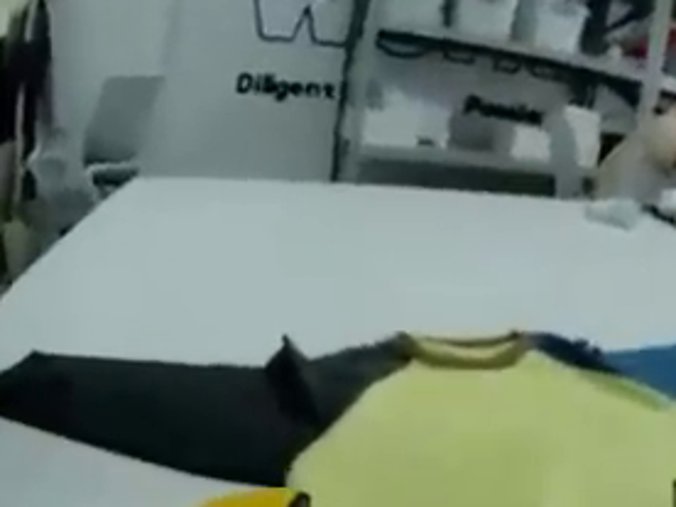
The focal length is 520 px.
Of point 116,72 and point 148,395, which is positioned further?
point 116,72

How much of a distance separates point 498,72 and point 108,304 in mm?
2742

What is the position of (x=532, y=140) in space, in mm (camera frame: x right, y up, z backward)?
(948, 568, -2413)

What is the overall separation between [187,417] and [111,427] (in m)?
0.060

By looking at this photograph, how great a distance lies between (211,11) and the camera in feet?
8.119

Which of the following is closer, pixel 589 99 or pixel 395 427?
pixel 395 427

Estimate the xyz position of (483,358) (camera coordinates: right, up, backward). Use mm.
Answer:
(130, -97, -454)

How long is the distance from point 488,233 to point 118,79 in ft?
6.307

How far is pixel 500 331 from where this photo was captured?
1.717 feet

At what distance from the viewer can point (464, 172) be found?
111.94 inches

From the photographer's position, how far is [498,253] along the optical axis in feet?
2.546

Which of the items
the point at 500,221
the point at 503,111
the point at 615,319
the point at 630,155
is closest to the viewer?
the point at 615,319

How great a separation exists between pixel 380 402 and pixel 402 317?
17.0 centimetres

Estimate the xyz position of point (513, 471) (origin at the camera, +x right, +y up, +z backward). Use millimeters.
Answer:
(108, -146, -309)

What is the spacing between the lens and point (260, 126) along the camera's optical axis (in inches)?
106.36

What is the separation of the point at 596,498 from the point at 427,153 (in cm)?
201.5

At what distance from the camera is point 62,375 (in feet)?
1.266

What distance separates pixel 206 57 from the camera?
2.550 metres

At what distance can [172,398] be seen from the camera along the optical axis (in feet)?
1.249

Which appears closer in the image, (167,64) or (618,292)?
(618,292)

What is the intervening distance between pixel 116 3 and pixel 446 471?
251.7 cm

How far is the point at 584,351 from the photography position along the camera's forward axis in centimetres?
44.4

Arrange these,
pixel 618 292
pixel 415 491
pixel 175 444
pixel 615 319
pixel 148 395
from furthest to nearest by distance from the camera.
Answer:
pixel 618 292, pixel 615 319, pixel 148 395, pixel 175 444, pixel 415 491
